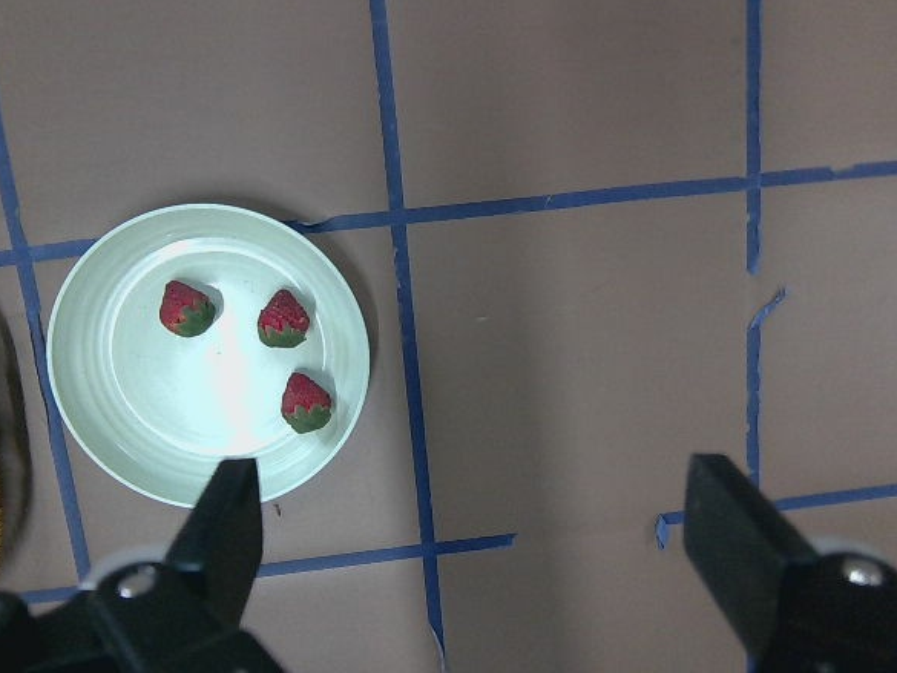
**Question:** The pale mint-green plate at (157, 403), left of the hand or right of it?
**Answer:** Left

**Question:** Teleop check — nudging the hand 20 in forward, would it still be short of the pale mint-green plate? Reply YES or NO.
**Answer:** NO

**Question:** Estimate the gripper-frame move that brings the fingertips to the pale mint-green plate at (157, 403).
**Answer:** 7.5 in left, then 3.6 in down, then 11.6 in forward

